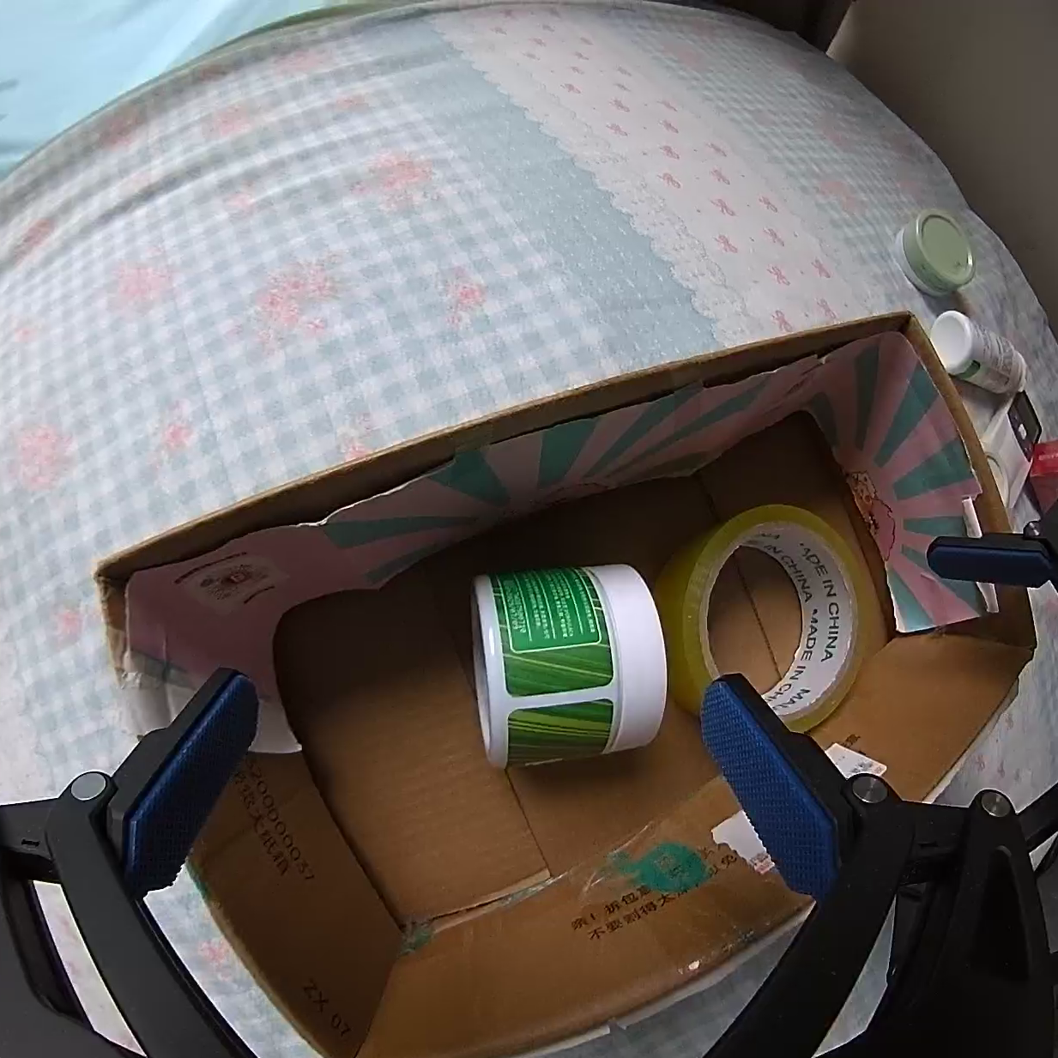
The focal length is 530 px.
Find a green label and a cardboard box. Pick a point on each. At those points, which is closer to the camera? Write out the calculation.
Green label: at (555, 637), depth ≈ 15.8 cm
Cardboard box: at (431, 908), depth ≈ 18.8 cm
Depths: 15.8 < 18.8
Answer: green label
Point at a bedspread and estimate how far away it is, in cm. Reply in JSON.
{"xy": [331, 242], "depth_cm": 26.1}
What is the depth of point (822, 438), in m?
0.24
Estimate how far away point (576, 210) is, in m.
0.28
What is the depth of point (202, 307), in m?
0.25
